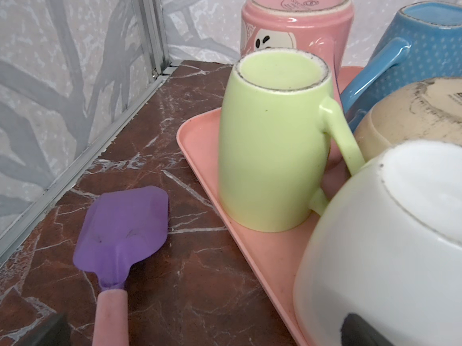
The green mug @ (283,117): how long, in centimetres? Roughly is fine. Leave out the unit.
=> 12
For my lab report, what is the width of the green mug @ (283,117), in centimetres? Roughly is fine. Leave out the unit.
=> 8
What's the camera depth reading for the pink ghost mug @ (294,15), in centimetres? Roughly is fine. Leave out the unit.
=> 19
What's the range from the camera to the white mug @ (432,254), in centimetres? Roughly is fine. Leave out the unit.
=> 8
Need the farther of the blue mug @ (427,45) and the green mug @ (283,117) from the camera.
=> blue mug
